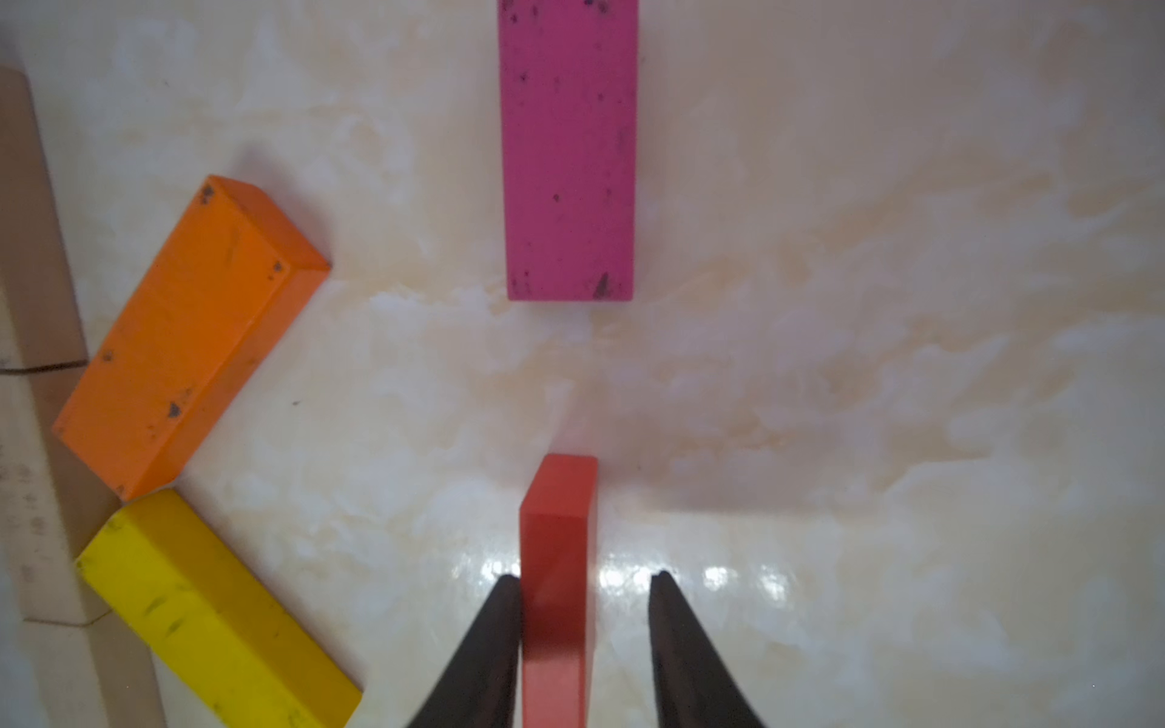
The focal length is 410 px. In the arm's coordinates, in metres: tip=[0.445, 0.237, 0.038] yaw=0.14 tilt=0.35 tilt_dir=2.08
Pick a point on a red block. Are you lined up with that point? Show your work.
Red block: pixel (558, 535)
Going straight down, the gripper lands at: (579, 597)
Gap right in the image: about -0.004 m
Gap up in the image: about 0.019 m
Image right, in the arm's axes = (cos(yaw), sin(yaw)) = (cos(0.14), sin(0.14)) = (0.990, 0.140)
Image up, in the arm's axes = (-sin(yaw), cos(yaw)) = (-0.140, 0.990)
Move = gap right * image right + gap up * image up = -0.004 * (0.990, 0.140) + 0.019 * (-0.140, 0.990) = (-0.007, 0.018) m
Goal = tip + move = (0.445, 0.237) + (-0.007, 0.018) = (0.438, 0.255) m
Length of the move = sqrt((-0.007)^2 + 0.018^2) = 0.019 m
Lined up (within 0.02 m)? 0.019 < 0.02, so yes
